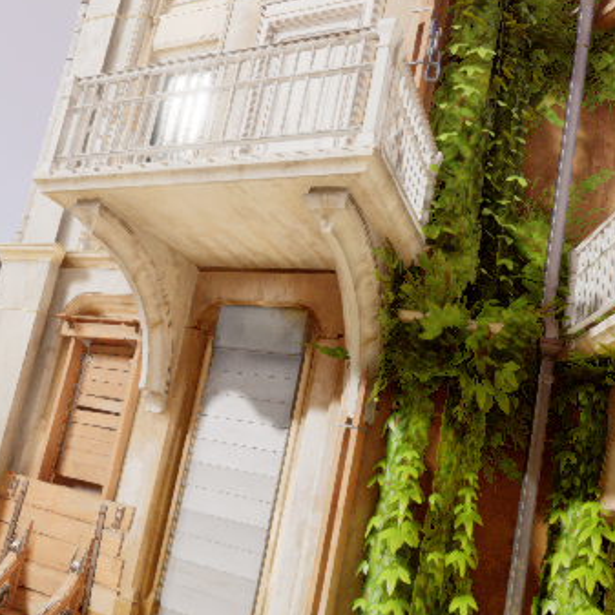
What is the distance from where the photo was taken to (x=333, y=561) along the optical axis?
5.10 metres

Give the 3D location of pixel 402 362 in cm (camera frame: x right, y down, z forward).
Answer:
(89, 56, 558)

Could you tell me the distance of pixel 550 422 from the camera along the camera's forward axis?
19.3 ft

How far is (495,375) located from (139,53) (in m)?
7.19

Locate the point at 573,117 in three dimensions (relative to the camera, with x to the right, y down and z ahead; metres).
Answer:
(2.80, -1.94, 6.63)

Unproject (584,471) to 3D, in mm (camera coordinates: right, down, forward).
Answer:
(2552, 1548, 5348)

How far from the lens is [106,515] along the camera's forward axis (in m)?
6.57

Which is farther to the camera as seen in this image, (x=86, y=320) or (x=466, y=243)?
(x=86, y=320)

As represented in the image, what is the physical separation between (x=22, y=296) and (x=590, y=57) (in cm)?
762

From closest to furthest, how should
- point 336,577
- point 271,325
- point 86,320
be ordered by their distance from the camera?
point 336,577 → point 271,325 → point 86,320

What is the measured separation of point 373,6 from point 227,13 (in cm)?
237

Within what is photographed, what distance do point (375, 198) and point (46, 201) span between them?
5.90 meters

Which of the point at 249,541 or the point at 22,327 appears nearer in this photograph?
the point at 249,541

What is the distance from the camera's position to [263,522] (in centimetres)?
604

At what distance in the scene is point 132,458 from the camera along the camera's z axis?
6.76 meters

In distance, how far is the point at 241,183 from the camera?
5.02 meters

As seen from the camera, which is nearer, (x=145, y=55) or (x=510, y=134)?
(x=510, y=134)

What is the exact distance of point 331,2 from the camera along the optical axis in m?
7.84

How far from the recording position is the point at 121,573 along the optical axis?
6263 mm

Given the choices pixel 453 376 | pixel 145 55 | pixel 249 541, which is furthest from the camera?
pixel 145 55

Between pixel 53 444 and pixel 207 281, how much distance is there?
303cm

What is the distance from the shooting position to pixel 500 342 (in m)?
5.65

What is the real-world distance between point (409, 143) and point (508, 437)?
3.00m
